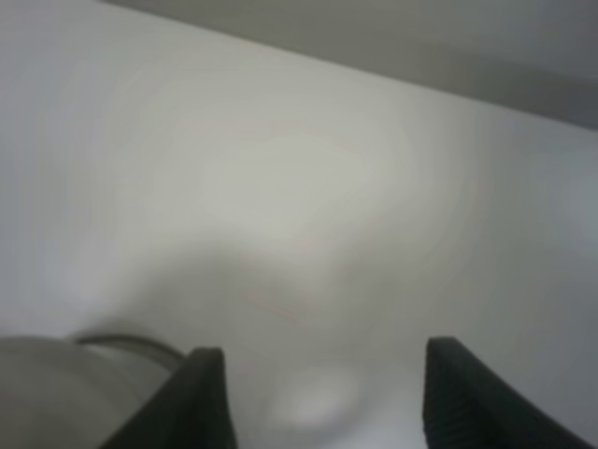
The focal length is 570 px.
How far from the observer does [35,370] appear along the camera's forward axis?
0.131 metres

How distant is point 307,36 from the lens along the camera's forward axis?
334mm

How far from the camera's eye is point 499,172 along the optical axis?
26.8cm

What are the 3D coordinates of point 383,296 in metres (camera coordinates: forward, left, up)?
(0.243, -0.035, -0.031)

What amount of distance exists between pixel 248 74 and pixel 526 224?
0.147 m

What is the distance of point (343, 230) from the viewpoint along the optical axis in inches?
9.90

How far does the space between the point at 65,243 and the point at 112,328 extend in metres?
0.042

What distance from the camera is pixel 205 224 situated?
0.246 metres

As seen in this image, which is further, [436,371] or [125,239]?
[125,239]

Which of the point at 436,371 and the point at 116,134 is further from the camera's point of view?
the point at 116,134

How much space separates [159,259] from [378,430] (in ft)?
0.370

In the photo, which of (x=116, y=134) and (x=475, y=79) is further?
(x=475, y=79)

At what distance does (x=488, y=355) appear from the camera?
0.240m

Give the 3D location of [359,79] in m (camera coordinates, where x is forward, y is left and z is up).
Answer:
(0.278, -0.028, 0.071)

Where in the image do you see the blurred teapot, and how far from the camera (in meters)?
[56,392], 0.130 meters

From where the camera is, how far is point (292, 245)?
0.247 meters

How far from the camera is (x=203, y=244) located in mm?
244

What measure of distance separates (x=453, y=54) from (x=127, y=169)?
18.7 centimetres
